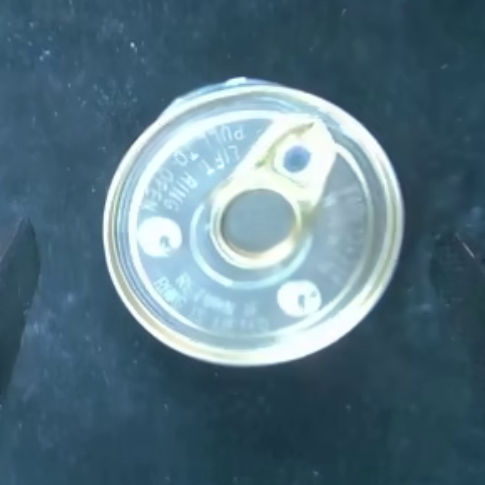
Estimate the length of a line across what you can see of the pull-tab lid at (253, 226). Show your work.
Physical span ~ 6.5 cm
Edge pixels: (149, 128), (357, 324)
Span in pixels = sqrt((357 - 149)**2 + (324 - 128)**2) = 286 px
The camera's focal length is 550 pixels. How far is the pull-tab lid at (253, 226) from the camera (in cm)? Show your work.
Distance = focal length * physical span / span in pixels = 550 * 6.5 / 286 = 12.5 cm
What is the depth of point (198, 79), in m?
0.14
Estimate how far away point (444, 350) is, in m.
0.17
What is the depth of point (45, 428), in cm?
18.8
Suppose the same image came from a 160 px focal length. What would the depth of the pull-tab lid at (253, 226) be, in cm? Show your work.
Distance = focal length * physical span / span in pixels = 160 * 6.5 / 286 = 3.6 cm
